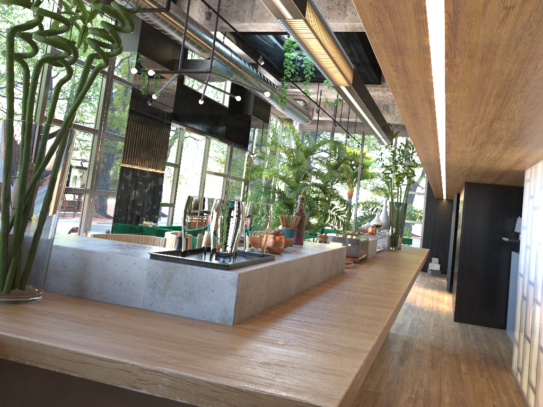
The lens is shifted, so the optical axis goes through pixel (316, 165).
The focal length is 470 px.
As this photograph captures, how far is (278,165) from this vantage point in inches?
519

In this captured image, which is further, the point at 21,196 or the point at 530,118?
the point at 530,118

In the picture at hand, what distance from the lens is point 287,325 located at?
1423 mm

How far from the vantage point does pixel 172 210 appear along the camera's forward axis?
8.29 metres

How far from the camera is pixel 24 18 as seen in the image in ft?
17.2

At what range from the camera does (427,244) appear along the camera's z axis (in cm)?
1288

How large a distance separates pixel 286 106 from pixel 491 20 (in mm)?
9168

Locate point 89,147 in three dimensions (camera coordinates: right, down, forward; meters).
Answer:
(-3.06, -0.25, 6.35)

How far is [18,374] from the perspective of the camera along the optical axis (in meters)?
1.53

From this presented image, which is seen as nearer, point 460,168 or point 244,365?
point 244,365

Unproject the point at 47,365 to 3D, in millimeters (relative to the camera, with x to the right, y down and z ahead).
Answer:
(-593, 443, 1041)

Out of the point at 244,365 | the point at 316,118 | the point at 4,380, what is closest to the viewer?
the point at 244,365

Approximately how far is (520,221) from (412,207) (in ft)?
23.3

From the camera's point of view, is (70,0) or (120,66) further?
(120,66)

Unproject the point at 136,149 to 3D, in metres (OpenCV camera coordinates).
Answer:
(-2.53, -0.23, 6.60)

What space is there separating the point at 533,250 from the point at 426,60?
2.92m

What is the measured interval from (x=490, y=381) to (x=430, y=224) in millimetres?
8731

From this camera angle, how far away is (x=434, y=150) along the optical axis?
4150 mm

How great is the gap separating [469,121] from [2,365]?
2511 millimetres

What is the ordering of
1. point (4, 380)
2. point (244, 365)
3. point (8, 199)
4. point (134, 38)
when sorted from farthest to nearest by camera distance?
point (134, 38)
point (4, 380)
point (8, 199)
point (244, 365)

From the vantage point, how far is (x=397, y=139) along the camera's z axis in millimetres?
13651

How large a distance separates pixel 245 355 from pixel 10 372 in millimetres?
972

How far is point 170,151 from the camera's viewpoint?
8182mm
